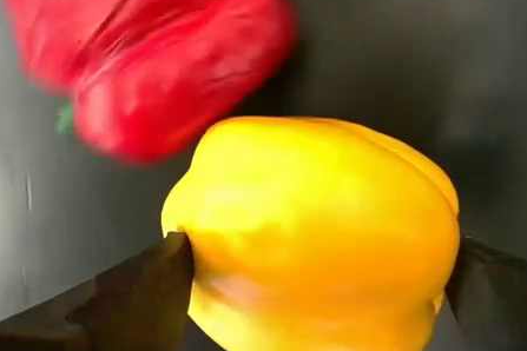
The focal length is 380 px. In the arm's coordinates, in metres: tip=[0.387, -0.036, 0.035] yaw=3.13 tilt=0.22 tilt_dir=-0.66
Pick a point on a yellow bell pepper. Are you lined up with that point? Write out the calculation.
Yellow bell pepper: at (315, 247)
Spot straight below the gripper: (319, 247)
Error right in the picture ~ 0.001 m
Error up in the picture ~ 0.009 m
Picture right, in the arm's axes = (cos(yaw), sin(yaw)) = (cos(3.13), sin(3.13)) = (-1.000, 0.012)
Picture up, in the arm's axes = (-sin(yaw), cos(yaw)) = (-0.012, -1.000)
Move = error right * picture right + error up * picture up = 0.001 * (-1.000, 0.012) + 0.009 * (-0.012, -1.000) = (-0.001, -0.009) m
New position = tip + move = (0.387, -0.036) + (-0.001, -0.009) = (0.386, -0.045) m
Length of the move = sqrt((-0.001)**2 + (-0.009)**2) = 0.009 m
Lined up (within 0.02 m)? 0.009 < 0.02, so yes
